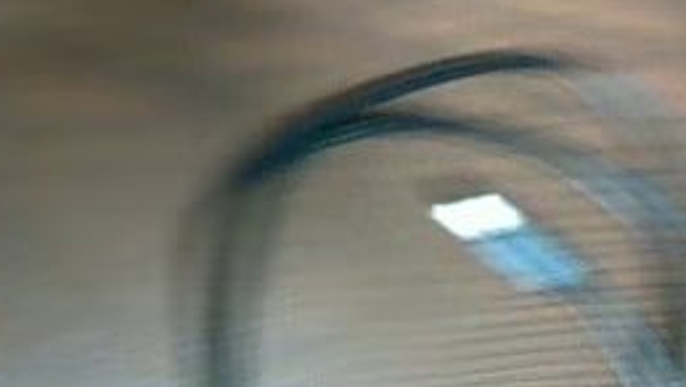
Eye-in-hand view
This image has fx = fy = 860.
1. Estimate the camera's range to point x=194, y=3. No need to be exact.
0.21 m.
2. Camera distance of point x=615, y=231? No need to be exact.
0.24 m.
3. I'd like the distance from the camera to point x=229, y=80. No need to be exact.
0.21 m.
4. Point x=327, y=245 to point x=615, y=231, how far? No need to be exact.
0.08 m.
5. Depth to point x=327, y=245, please. No need to be exact.
0.21 m.
6. Depth of point x=385, y=234 from the viewer? No need to be exact.
0.21 m.
7. depth of point x=274, y=189
No need to be exact.
0.21 m.
8. What's the distance from my viewpoint to point x=642, y=141? No need to be exact.
0.24 m.
